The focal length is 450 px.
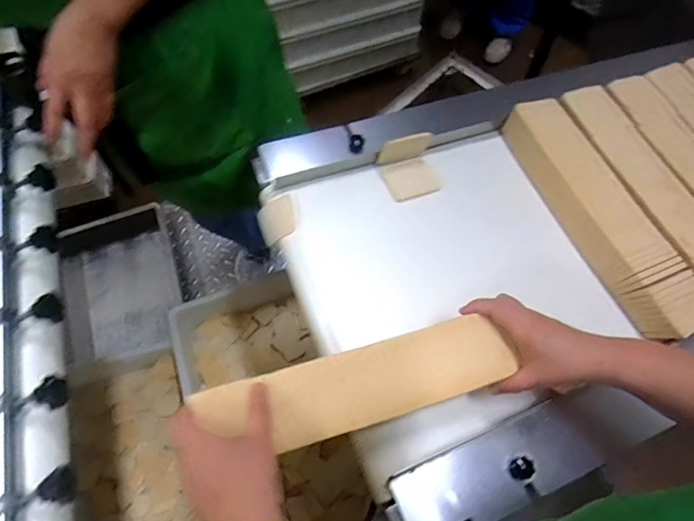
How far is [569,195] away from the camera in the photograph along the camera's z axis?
624 mm

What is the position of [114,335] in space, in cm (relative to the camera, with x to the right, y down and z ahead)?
(-73.0, 23.6, 142.6)

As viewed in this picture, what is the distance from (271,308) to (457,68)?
1108 millimetres

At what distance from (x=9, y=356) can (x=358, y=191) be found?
0.459 metres

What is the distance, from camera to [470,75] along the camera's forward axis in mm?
1630

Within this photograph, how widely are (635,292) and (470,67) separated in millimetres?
1277

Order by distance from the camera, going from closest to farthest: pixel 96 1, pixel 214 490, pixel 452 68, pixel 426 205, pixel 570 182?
pixel 214 490, pixel 96 1, pixel 570 182, pixel 426 205, pixel 452 68

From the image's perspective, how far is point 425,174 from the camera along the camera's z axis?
666 millimetres

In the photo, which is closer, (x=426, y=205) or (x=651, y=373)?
(x=651, y=373)

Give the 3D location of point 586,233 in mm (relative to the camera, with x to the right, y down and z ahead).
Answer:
(333, -37, 633)

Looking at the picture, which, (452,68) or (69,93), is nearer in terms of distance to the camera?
(69,93)

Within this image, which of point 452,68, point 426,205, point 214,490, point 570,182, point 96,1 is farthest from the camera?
point 452,68

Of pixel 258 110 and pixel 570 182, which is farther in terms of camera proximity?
pixel 258 110

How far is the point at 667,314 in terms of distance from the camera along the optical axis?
562 mm

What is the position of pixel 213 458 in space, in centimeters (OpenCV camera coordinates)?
(-11.4, 16.9, 38.8)

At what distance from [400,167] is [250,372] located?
0.718 m

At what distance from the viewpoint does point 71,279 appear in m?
1.468

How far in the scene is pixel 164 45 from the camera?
60.1 centimetres

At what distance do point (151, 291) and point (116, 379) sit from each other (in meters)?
0.296

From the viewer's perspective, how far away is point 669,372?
1.328ft

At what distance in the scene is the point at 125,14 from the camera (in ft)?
1.712

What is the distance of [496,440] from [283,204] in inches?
15.77

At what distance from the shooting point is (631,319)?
59.7 centimetres
